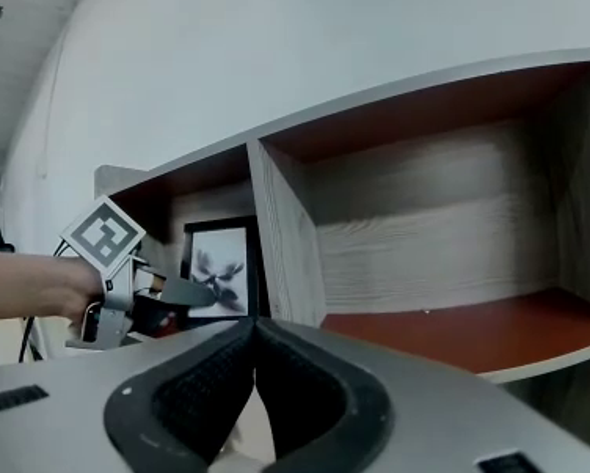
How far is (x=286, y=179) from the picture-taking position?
0.237 metres

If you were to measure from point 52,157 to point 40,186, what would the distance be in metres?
0.260

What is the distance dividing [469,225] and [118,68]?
89.2 centimetres

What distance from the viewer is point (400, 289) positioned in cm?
28.1

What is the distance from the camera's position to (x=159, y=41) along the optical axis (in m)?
0.402

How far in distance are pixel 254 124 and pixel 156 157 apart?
248 millimetres

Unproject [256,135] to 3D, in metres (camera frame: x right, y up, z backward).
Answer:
(-0.032, 0.088, -0.193)

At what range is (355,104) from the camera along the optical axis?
164 mm

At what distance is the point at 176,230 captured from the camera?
0.409 metres

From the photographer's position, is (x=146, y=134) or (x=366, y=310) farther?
(x=146, y=134)

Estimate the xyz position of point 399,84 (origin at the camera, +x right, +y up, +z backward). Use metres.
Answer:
(0.082, 0.110, -0.152)

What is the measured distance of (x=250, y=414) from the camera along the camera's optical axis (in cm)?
38.9

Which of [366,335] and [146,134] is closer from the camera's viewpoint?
[366,335]

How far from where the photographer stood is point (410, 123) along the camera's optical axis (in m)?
0.210

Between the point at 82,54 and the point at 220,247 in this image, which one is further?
the point at 82,54

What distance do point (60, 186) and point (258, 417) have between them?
104.6 cm

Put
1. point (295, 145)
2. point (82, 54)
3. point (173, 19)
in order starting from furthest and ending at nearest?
point (82, 54)
point (173, 19)
point (295, 145)

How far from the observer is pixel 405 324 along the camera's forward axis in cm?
25.1

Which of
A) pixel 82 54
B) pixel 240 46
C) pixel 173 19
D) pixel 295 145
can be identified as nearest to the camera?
pixel 295 145

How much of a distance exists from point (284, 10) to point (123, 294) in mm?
479

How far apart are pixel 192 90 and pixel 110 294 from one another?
391 millimetres

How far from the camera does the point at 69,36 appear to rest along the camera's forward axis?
683 mm

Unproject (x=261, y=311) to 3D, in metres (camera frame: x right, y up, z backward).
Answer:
(-0.041, -0.096, -0.296)
